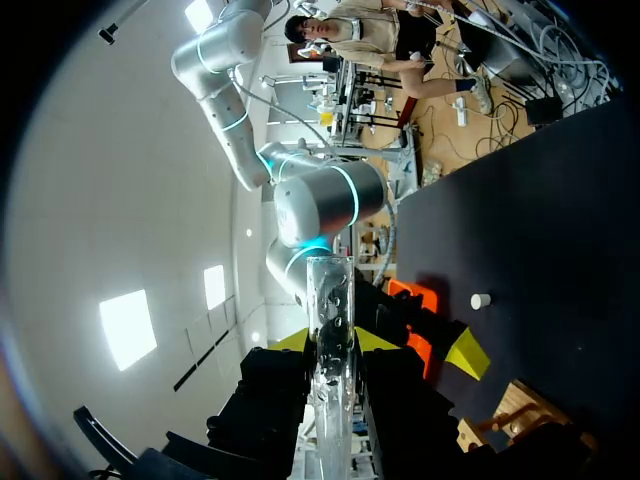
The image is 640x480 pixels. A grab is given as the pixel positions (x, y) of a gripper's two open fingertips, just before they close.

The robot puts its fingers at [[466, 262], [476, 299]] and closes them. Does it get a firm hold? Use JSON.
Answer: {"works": false, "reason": "finger_hits_object"}

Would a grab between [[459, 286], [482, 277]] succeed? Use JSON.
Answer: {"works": false, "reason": "misses"}

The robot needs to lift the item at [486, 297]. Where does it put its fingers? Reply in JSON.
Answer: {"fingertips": [[483, 286], [485, 314]]}

